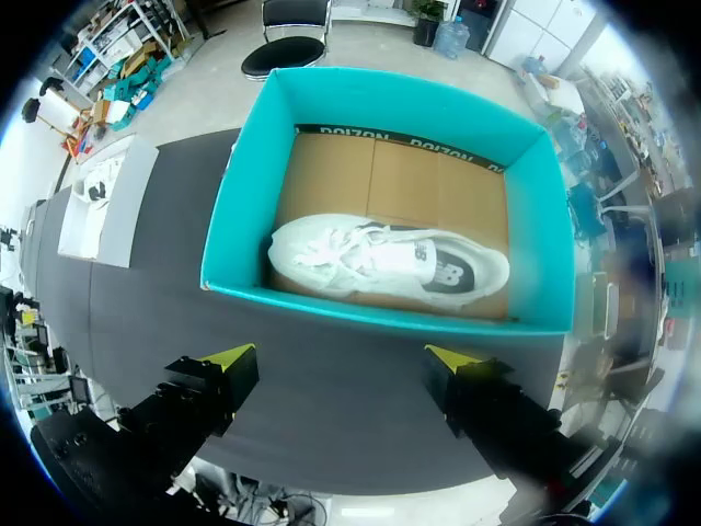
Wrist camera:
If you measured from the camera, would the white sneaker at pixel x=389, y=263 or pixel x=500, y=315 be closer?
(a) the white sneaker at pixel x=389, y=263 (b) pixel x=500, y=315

a

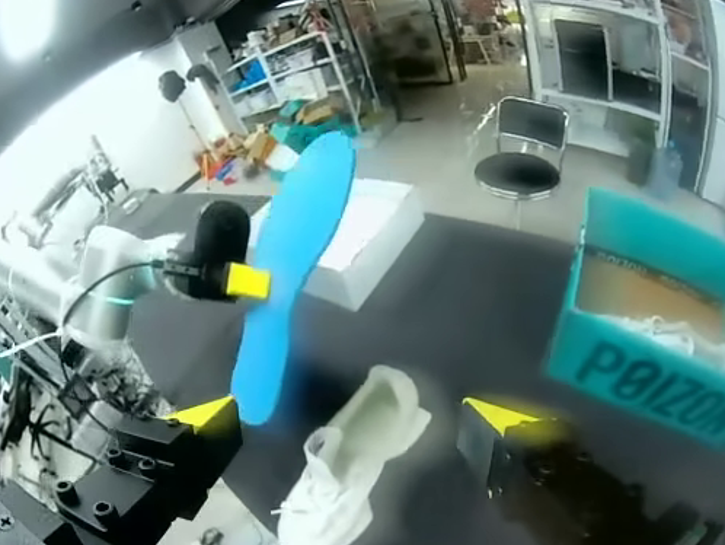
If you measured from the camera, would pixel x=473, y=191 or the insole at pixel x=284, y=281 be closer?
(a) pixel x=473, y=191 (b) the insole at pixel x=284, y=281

b

